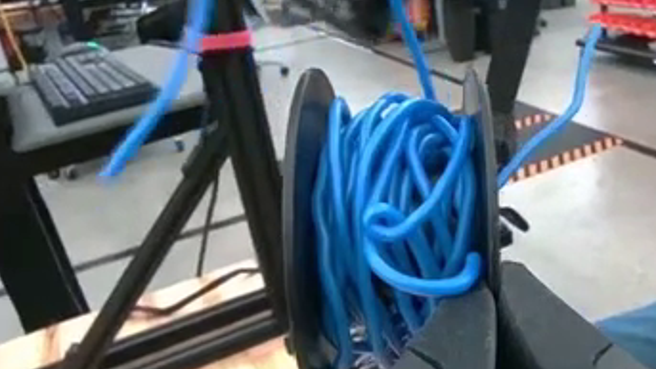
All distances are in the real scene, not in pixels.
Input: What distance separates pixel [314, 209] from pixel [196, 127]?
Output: 0.96 meters
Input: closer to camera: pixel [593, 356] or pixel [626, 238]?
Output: pixel [593, 356]
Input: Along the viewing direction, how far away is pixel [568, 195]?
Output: 2.41 meters
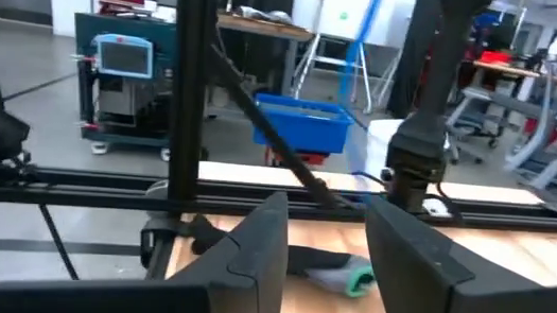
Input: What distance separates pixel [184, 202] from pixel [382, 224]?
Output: 0.43 meters
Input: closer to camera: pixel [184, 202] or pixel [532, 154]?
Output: pixel [184, 202]
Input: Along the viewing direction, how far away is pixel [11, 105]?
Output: 2.81 meters
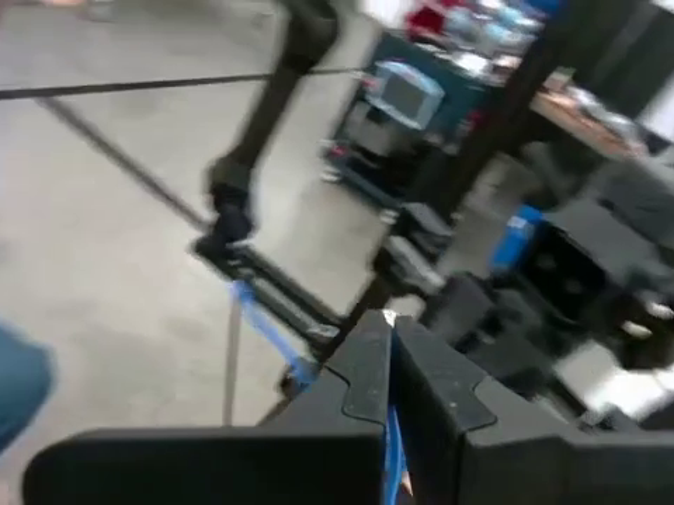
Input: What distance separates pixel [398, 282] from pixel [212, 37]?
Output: 3.90 meters
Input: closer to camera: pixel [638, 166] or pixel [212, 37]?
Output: pixel [638, 166]
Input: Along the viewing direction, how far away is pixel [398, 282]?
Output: 0.26 meters
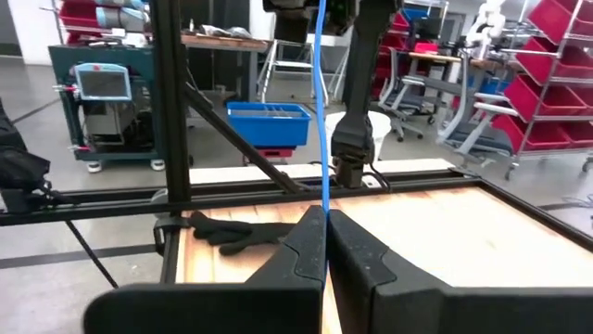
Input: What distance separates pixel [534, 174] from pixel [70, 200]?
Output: 3.68 meters
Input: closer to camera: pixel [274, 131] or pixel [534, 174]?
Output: pixel [274, 131]
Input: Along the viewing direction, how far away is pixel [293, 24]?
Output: 0.30 meters
